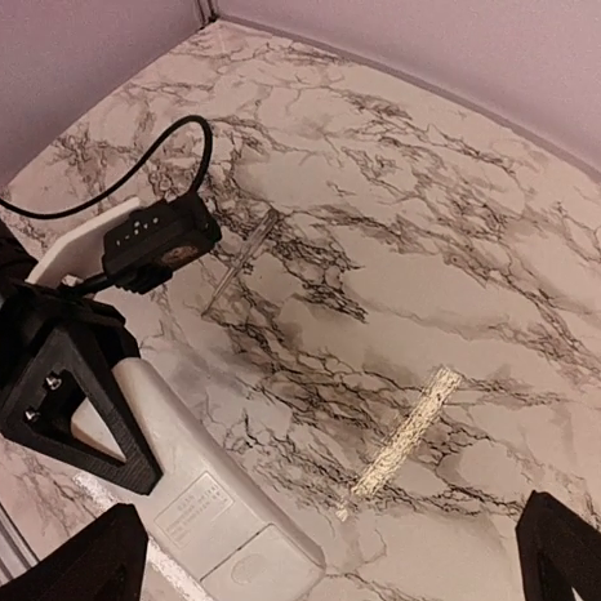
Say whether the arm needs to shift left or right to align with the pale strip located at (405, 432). right
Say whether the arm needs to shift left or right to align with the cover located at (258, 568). left
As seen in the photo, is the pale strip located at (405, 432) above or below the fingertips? above
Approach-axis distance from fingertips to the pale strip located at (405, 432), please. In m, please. 0.209
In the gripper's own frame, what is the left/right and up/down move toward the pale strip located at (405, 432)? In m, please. right by 0.066 / down by 0.164
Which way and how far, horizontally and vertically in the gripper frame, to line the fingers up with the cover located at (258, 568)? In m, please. left by 0.030 / down by 0.088
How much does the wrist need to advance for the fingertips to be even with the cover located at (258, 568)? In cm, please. 3.9
